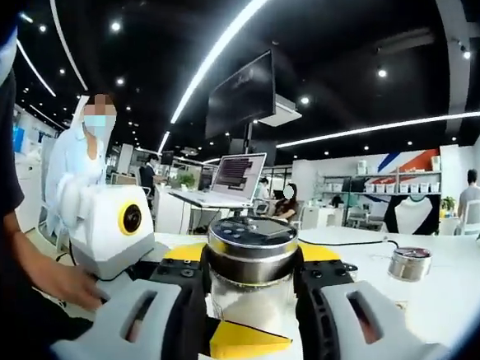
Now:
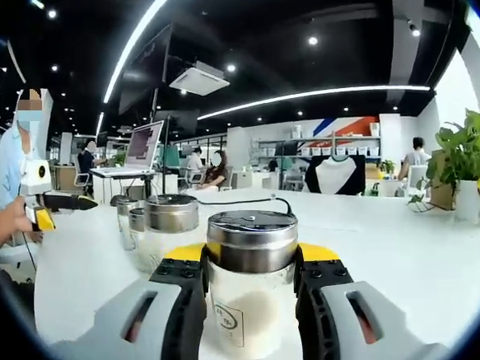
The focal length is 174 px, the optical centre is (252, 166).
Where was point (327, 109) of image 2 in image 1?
[391, 143]
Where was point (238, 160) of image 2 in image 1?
[303, 194]
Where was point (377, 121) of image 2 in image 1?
[438, 154]
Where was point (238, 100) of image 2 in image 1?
[307, 132]
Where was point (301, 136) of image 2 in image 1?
[367, 172]
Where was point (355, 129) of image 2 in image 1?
[417, 164]
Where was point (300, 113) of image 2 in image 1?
[366, 147]
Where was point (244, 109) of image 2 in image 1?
[312, 143]
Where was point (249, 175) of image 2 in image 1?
[315, 210]
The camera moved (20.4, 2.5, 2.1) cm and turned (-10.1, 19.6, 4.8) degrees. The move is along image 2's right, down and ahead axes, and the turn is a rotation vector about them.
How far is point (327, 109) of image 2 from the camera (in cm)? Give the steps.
Same point in image 1: (391, 143)
Lens distortion: too large to triangulate
Depth ≈ 483.3 cm
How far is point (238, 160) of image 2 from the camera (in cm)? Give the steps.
Same point in image 1: (303, 194)
Lens distortion: small
With the camera's turn undone = (303, 194) rotated by (10.1, -19.6, -4.8) degrees = (243, 161)
Shift in x = 243 - 238 = 5 px, too small to triangulate
Depth ≈ 572.8 cm
